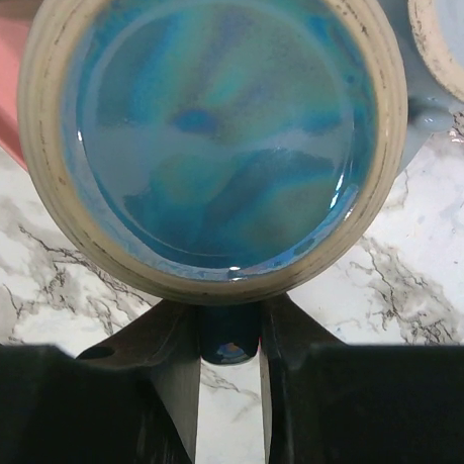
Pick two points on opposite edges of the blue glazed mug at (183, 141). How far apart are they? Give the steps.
Real size ≈ 8.3 cm
Edges: (21, 141), (402, 141)
Size in the image = 402 - 21 = 381 px
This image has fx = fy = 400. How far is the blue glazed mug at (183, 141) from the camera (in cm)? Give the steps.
Depth = focal length * real size / size in the image = 400 * 8.3 / 381 = 8.7 cm
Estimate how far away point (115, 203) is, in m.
0.09
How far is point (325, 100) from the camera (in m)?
0.09
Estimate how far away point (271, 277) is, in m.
0.10
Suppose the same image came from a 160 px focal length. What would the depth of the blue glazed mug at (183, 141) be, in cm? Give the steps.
Depth = focal length * real size / size in the image = 160 * 8.3 / 381 = 3.5 cm
